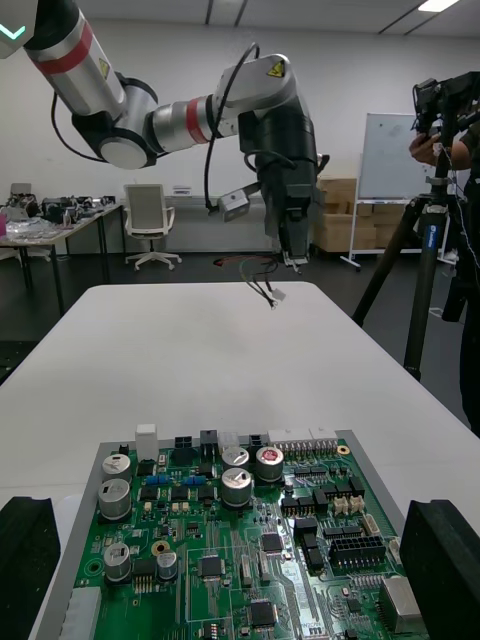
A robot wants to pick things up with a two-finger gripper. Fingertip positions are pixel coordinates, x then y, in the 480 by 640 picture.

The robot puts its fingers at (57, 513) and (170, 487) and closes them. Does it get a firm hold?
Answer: Yes

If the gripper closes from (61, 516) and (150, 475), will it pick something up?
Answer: No

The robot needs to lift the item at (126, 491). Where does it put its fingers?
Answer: [[69, 533], [159, 487]]

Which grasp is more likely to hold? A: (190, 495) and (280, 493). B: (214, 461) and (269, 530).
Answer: A

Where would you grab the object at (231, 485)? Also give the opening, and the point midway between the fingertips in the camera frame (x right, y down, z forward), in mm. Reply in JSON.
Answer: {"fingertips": [[202, 494], [268, 495]], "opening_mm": 40, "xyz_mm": [1, 105, 237]}

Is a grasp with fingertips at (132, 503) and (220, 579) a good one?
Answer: No

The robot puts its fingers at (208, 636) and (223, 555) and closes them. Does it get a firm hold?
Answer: No

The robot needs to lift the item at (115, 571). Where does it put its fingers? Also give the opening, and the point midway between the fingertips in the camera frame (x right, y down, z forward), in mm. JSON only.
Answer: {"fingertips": [[93, 535], [190, 615]], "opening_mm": 70, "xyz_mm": [-48, 123, 191]}

